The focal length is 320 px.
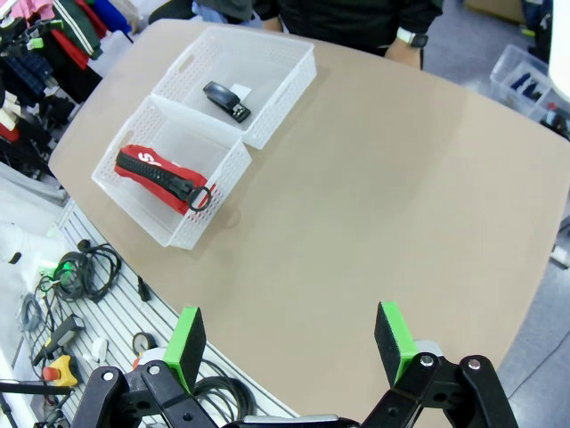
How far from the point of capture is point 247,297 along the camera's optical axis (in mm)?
486

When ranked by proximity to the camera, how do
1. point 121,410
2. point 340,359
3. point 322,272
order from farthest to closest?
point 322,272 > point 340,359 > point 121,410

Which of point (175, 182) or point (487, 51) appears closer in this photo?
point (175, 182)

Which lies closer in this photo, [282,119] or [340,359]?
[340,359]

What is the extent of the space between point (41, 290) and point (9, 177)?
64.22 inches

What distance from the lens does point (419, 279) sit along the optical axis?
0.42m

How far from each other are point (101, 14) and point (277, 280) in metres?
1.93

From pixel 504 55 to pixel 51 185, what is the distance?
133.38 inches

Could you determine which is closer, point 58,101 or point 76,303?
point 76,303

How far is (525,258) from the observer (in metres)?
0.37

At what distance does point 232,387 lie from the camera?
55.7cm

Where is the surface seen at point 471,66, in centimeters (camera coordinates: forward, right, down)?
(147.0, 105.3, -86.9)

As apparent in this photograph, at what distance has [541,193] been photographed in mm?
390

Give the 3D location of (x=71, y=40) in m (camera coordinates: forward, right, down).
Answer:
(1.341, -1.209, -1.017)

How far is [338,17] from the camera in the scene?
23.36 inches

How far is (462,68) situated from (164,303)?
1.83 metres

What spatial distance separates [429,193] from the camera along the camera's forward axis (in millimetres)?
450

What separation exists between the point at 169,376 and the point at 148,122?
66.3 centimetres

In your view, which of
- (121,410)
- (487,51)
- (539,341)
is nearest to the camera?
(121,410)

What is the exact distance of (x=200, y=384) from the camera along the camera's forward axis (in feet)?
1.90

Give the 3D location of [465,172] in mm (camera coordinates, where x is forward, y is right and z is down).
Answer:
(441, 277, -73)

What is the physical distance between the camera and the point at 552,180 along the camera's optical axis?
38.7cm

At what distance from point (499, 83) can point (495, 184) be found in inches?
51.20
